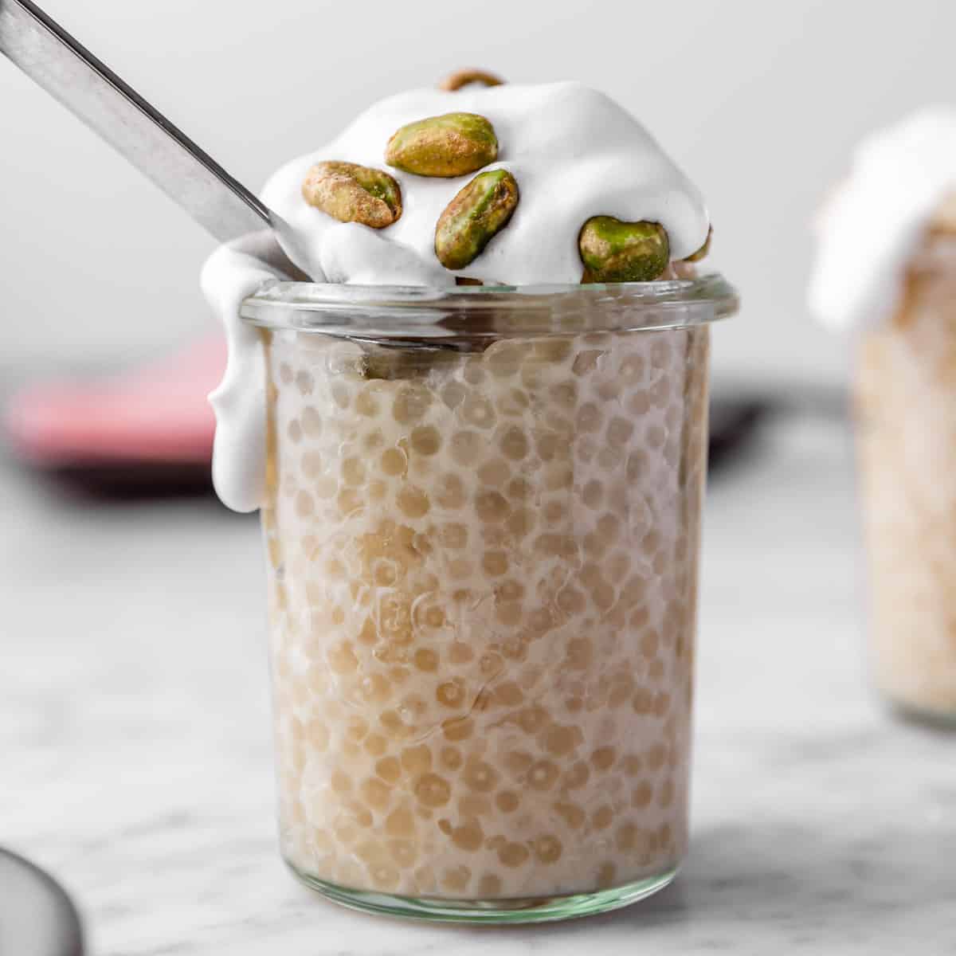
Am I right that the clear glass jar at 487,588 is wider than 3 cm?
yes
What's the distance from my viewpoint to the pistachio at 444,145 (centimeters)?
28.3
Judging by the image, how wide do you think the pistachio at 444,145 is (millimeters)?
8
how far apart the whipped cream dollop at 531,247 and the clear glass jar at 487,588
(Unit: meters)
0.044
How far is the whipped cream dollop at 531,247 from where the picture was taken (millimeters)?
277
